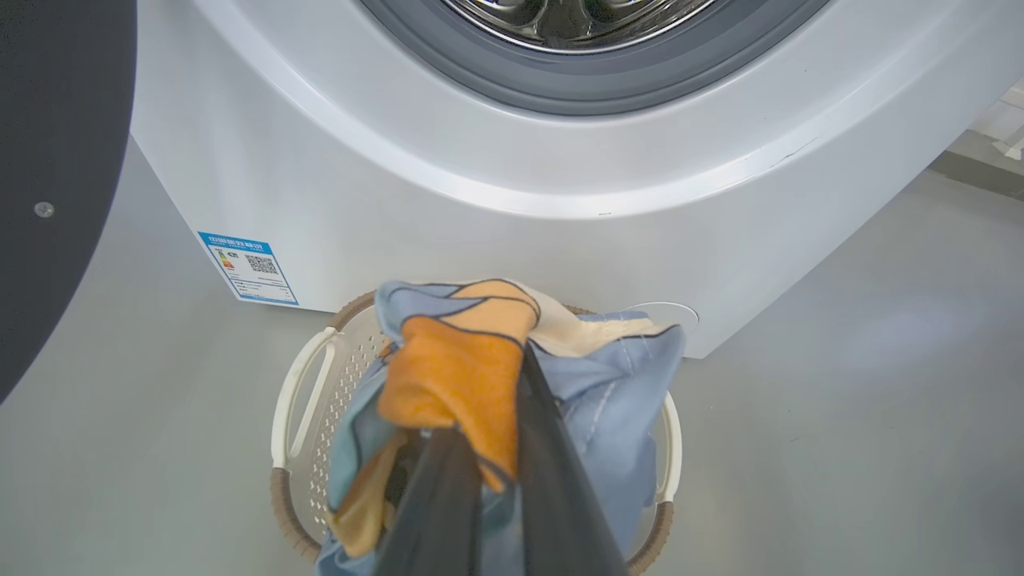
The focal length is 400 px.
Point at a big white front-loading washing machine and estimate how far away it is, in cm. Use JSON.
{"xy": [624, 153], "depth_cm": 28.4}
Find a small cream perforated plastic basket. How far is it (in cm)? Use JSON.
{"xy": [350, 341], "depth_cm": 33.6}
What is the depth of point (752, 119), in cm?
25.8
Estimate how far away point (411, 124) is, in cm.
27.0
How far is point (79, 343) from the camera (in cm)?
39.5
